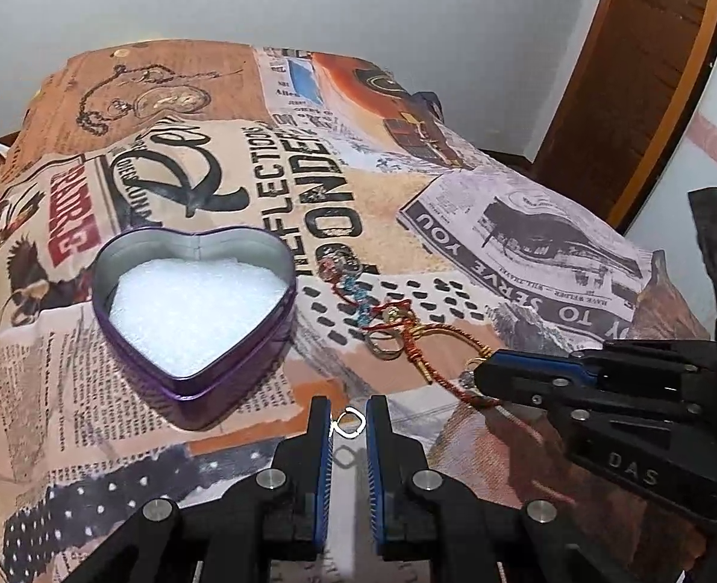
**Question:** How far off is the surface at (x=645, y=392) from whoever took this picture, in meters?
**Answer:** 0.134

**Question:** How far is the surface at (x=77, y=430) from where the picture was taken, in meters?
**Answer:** 0.121

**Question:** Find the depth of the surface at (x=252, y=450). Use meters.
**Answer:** 0.135

